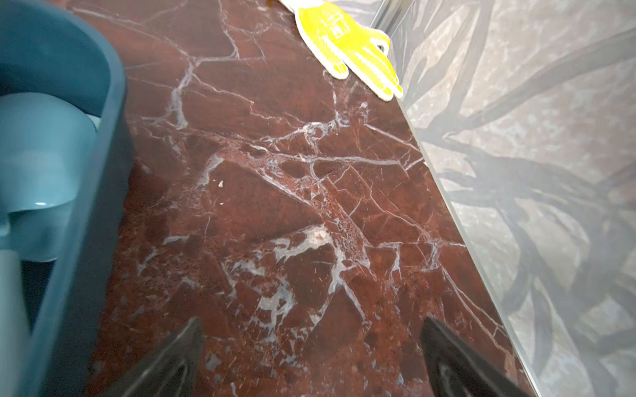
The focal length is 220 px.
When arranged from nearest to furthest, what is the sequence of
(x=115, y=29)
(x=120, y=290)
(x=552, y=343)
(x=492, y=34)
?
(x=120, y=290) < (x=115, y=29) < (x=552, y=343) < (x=492, y=34)

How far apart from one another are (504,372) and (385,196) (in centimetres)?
17.9

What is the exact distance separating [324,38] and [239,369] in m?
0.364

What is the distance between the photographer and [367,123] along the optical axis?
282 mm

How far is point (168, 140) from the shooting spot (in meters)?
0.178

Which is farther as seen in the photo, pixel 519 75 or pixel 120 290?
pixel 519 75

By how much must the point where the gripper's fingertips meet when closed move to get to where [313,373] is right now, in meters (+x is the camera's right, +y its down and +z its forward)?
(0.000, 0.056, 0.051)

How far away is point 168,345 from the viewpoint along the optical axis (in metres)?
0.075

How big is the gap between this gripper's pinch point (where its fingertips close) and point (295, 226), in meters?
0.096

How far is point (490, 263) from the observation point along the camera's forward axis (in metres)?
0.304

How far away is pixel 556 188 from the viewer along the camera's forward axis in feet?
0.809

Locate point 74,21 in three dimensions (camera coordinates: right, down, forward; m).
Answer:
(-0.125, -0.088, 0.117)

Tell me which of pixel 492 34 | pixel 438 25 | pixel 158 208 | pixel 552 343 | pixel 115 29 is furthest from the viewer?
pixel 438 25

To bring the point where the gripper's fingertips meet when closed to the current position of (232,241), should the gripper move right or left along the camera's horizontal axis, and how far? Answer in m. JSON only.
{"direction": "left", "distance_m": 0.059}

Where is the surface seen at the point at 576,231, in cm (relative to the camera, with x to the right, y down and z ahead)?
(28.0, 3.1, 23.5)

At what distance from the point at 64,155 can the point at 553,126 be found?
42.7 cm

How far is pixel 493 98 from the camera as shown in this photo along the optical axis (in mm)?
294

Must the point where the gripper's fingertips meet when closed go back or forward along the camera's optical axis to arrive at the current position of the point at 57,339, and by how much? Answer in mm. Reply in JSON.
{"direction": "back", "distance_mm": 26}

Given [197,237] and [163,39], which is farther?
[163,39]

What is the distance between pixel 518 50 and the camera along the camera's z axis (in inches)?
10.48

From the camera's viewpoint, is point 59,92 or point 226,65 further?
point 226,65

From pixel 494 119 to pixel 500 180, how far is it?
0.076 meters

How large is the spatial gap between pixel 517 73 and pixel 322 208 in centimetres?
29.0

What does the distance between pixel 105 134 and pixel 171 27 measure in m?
0.204

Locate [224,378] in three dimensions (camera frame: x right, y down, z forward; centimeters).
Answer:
(-5.1, 9.8, 13.0)

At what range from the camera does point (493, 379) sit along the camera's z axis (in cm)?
6.2

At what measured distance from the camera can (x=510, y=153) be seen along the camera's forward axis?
0.924 feet
